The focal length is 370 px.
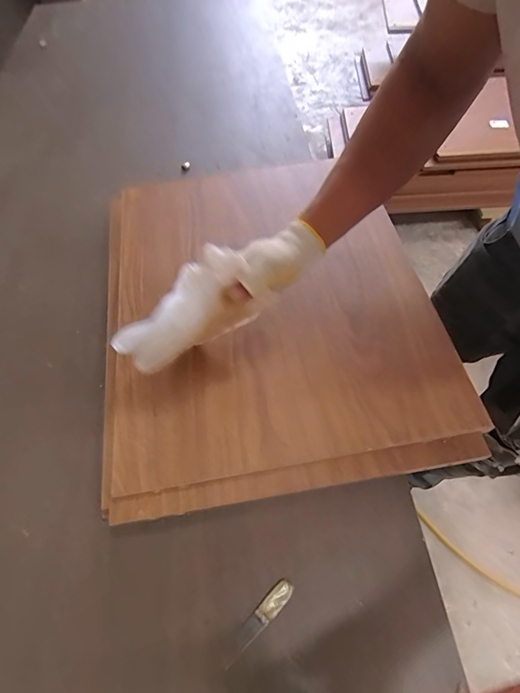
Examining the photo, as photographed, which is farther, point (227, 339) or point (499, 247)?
point (499, 247)

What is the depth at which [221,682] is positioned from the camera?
1.300 ft

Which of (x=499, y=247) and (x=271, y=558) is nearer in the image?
(x=271, y=558)

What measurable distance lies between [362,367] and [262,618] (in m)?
0.322

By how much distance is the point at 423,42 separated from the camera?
0.358 meters

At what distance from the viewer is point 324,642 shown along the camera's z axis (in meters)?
0.412

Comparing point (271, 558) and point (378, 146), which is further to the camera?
point (271, 558)

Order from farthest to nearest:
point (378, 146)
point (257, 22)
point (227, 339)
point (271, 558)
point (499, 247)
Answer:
1. point (257, 22)
2. point (499, 247)
3. point (227, 339)
4. point (271, 558)
5. point (378, 146)

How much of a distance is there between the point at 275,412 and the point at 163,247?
0.352m

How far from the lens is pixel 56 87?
1075 mm

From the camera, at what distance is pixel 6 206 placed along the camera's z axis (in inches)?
33.29

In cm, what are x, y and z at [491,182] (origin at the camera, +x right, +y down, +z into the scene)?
(81.5, -57.7, 130.9)

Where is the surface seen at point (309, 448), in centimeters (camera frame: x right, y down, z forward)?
(6.0, 12.4, 45.2)

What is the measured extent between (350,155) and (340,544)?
0.459 metres

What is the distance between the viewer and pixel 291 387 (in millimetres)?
499

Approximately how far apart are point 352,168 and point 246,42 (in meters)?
1.066

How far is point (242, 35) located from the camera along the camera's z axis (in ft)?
3.884

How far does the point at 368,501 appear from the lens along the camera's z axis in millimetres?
477

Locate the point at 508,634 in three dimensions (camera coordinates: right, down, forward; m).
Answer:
(0.606, 0.703, 0.909)

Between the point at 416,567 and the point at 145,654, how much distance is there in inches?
12.77

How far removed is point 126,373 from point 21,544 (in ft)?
0.849

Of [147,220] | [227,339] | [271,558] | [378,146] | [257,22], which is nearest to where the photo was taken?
[378,146]

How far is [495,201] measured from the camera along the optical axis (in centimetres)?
137.8
